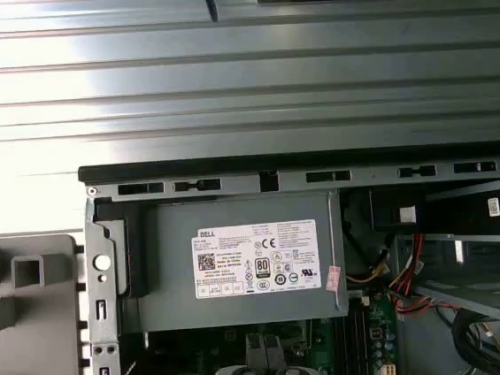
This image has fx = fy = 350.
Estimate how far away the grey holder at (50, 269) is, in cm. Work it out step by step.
Actual size ≈ 2.9 cm
Edge pixels: (40, 255), (42, 286)
Size in the image = √((42 - 40)² + (286 - 255)²) = 31 px
Distance from the camera = focal length × actual size / size in the image = 350 × 2.9 / 31 = 32.7 cm
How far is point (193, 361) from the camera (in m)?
0.346
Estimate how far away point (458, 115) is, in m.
0.388
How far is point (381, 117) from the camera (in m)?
0.386
